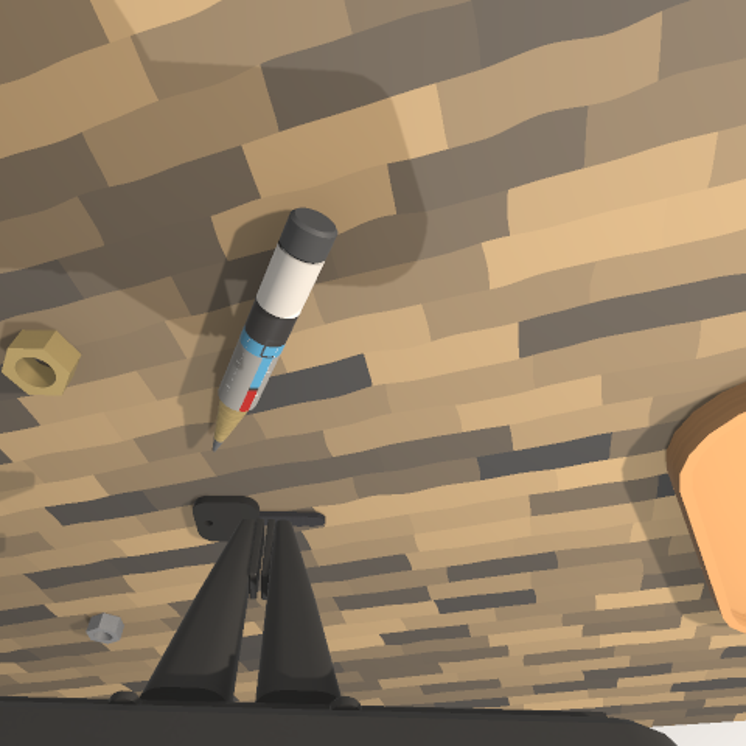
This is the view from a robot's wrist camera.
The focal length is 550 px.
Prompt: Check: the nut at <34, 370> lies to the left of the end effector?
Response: Yes.

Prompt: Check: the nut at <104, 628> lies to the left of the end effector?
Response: Yes.

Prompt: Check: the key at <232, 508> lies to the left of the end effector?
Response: Yes.

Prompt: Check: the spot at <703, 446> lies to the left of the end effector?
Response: No.

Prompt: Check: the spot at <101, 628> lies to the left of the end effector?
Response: Yes.

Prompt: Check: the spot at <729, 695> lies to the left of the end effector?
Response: No.

